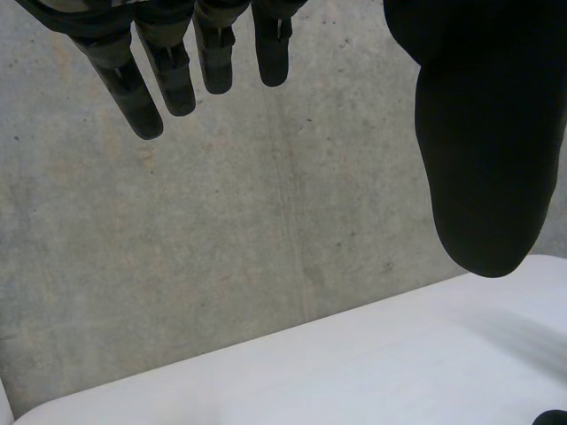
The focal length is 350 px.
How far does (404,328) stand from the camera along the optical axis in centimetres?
66.7

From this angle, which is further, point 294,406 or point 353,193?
point 353,193

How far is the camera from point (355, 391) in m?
0.513

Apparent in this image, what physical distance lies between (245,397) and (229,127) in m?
0.478

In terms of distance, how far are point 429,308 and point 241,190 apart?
460 millimetres

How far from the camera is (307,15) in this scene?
0.689 meters

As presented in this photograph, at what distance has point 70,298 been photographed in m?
0.627

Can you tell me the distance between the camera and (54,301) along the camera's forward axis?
620mm

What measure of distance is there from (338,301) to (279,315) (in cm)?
13.9

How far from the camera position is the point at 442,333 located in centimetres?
62.3

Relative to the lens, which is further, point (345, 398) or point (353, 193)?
point (353, 193)

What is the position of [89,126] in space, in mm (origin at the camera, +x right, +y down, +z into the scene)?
(-339, -156, 603)

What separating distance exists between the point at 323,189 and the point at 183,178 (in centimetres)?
28.6

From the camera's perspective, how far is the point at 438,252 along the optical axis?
838 millimetres

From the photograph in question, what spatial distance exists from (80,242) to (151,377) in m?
0.285

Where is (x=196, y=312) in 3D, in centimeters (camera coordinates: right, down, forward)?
(-17.6, 19.3, 69.2)

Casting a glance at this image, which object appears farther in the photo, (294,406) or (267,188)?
(267,188)

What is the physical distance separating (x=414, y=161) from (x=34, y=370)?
867 millimetres

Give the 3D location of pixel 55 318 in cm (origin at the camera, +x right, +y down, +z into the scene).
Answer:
(-41.4, 18.7, 62.4)

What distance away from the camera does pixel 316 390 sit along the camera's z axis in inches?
21.01

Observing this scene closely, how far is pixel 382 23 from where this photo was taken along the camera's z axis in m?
0.736
